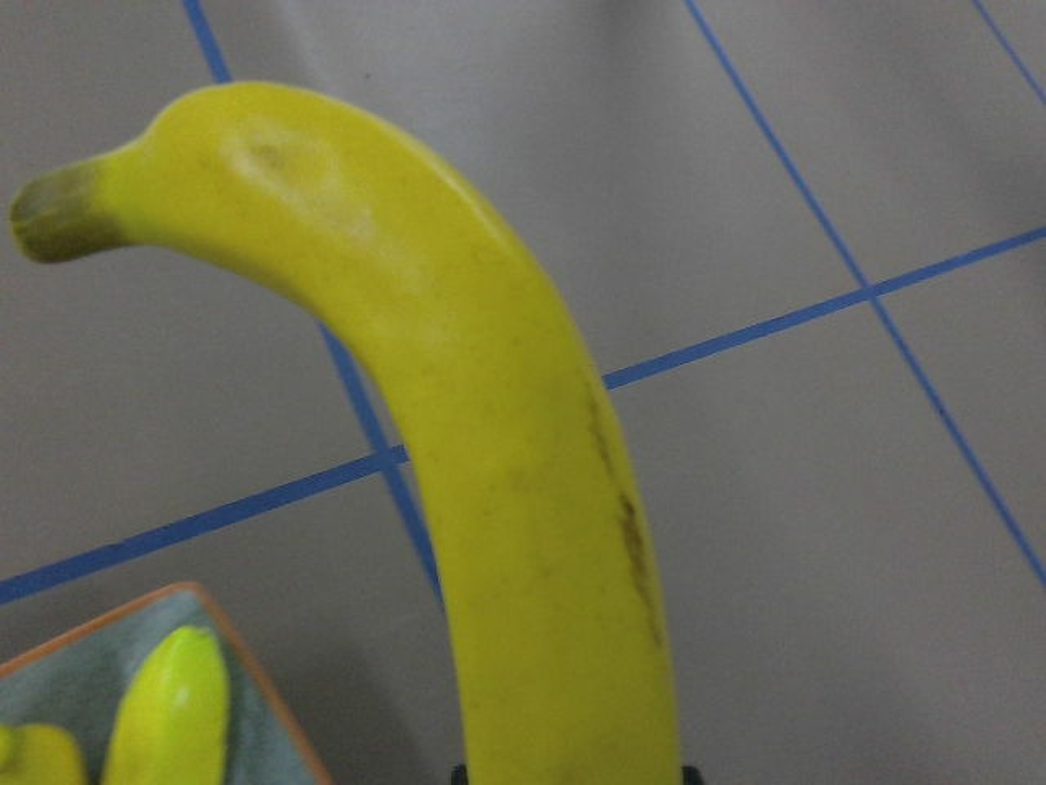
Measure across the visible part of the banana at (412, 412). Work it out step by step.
Physical size ≈ 16.0 cm
Edge pixels: (161, 114), (676, 725)
Size in pixels = √((676 − 161)² + (725 − 114)²) = 799 px
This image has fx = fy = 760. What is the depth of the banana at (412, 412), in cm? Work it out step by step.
Distance = focal length × physical size ÷ size in pixels = 760 × 16.0 ÷ 799 = 15.2 cm
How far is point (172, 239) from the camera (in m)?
0.16
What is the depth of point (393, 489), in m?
0.41
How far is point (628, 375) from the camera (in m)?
0.48
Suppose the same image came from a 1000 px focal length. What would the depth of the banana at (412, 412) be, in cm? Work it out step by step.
Distance = focal length × physical size ÷ size in pixels = 1000 × 16.0 ÷ 799 = 20.0 cm
